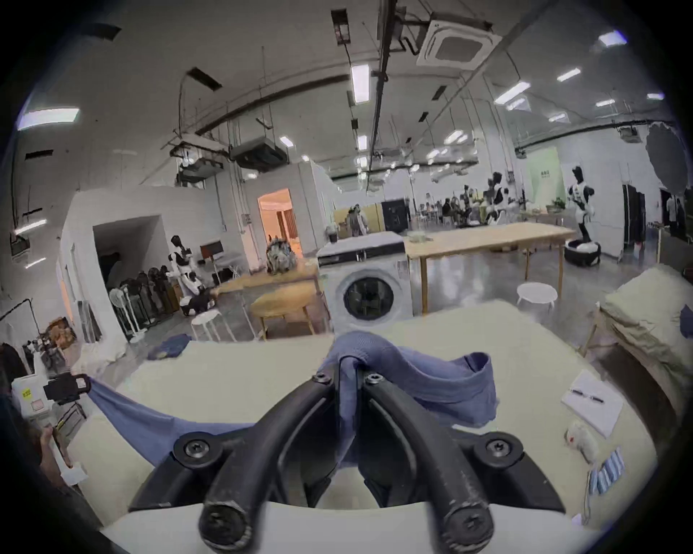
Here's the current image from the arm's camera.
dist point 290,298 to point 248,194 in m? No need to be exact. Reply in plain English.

The distance from point 290,298 to point 248,194 is 5.6 metres.

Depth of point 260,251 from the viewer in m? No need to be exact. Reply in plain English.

In this image, the depth of point 260,251 is roughly 6.3 metres.

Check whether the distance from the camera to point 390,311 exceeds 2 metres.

No

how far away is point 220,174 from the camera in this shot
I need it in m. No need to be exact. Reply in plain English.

The image puts point 220,174 at a depth of 5.1 metres.

